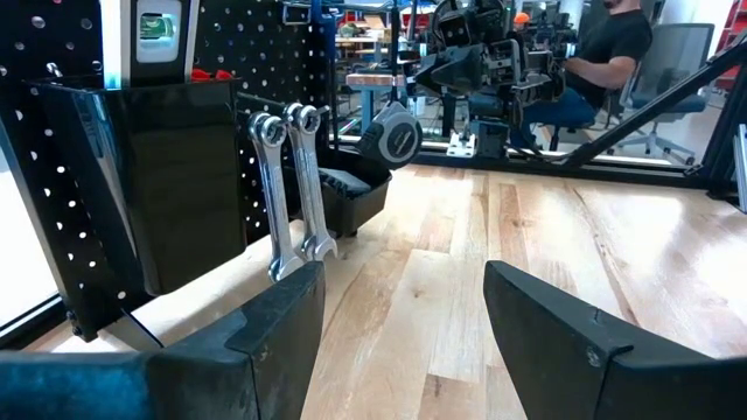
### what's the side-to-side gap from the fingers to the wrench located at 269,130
Close to 87 millimeters left.

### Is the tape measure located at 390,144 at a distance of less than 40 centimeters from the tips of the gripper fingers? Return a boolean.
true

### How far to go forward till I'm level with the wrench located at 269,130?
Roughly 178 millimeters ahead of the tips.

